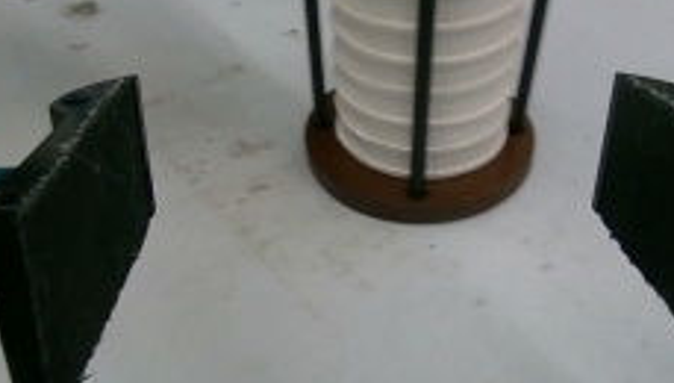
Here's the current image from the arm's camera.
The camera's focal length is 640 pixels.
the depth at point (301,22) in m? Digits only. 0.406
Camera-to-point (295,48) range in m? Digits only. 0.380
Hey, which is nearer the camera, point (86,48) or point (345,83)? point (345,83)
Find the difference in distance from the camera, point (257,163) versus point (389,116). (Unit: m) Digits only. 0.048
